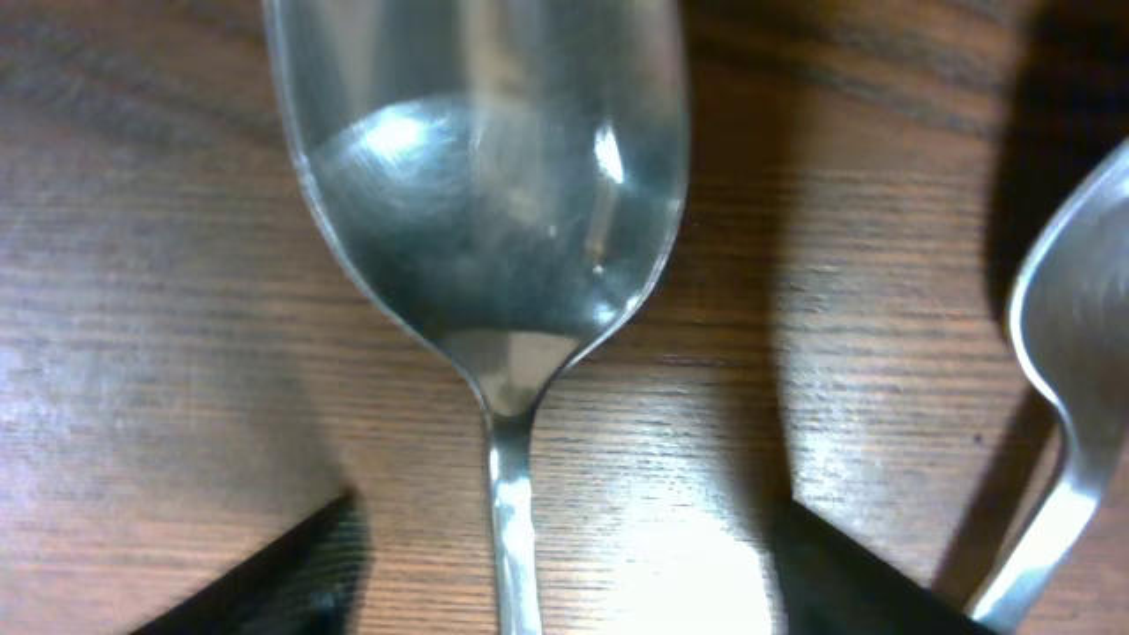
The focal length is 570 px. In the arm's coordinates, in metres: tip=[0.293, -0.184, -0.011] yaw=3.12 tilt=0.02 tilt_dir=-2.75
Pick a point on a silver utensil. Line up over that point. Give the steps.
Silver utensil: pixel (1068, 307)
Going straight down, the gripper lands at: (558, 523)
Gap right in the image: about 0.064 m
Gap up in the image: about 0.041 m
Image right, in the arm's axes = (cos(yaw), sin(yaw)) = (cos(3.12), sin(3.12)) = (-1.000, 0.022)
Image up, in the arm's axes = (-sin(yaw), cos(yaw)) = (-0.022, -1.000)
Move = gap right * image right + gap up * image up = 0.064 * (-1.000, 0.022) + 0.041 * (-0.022, -1.000) = (-0.065, -0.040) m
Target = tip + move = (0.293, -0.184) + (-0.065, -0.040) = (0.228, -0.224) m
Length of the move = sqrt((-0.065)^2 + (-0.040)^2) = 0.076 m
Lined up already (within 0.02 m)? 0.076 >= 0.02, so no
